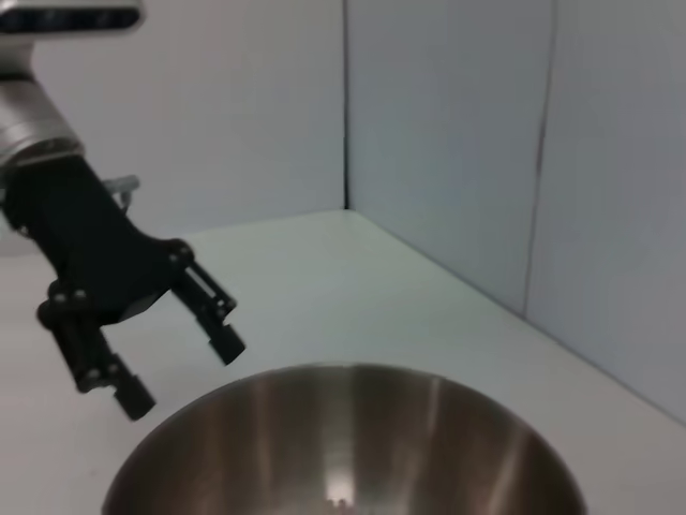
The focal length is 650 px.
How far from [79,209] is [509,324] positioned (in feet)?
1.427

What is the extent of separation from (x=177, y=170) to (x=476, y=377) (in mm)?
491

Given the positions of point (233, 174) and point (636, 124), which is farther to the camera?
point (233, 174)

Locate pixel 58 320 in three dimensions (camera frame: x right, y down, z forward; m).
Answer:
(-0.145, 0.030, 0.325)

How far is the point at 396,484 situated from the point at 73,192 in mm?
245

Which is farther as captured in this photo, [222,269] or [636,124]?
[222,269]

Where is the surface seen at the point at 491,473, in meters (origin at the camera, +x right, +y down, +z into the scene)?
(0.077, 0.116, 0.355)

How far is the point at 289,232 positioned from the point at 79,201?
537 millimetres

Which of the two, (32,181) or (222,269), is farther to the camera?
(222,269)

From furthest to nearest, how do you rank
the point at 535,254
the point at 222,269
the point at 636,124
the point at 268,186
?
the point at 268,186
the point at 222,269
the point at 535,254
the point at 636,124

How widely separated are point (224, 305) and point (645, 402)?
1.149 ft

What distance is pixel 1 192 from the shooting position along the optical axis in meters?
0.345

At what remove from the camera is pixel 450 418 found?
375 mm

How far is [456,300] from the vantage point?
695 millimetres

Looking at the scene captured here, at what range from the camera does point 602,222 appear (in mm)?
533

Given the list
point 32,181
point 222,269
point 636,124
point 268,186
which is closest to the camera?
point 32,181

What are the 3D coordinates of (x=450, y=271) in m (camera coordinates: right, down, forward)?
(0.118, 0.015, 0.759)

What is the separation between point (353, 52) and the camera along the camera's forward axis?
2.881 feet

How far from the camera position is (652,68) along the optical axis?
0.465 metres

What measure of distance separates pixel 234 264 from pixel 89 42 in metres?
0.301

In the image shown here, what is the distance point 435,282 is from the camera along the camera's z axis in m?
0.736

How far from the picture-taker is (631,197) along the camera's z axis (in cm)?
50.2

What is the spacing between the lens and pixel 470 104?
67.0cm
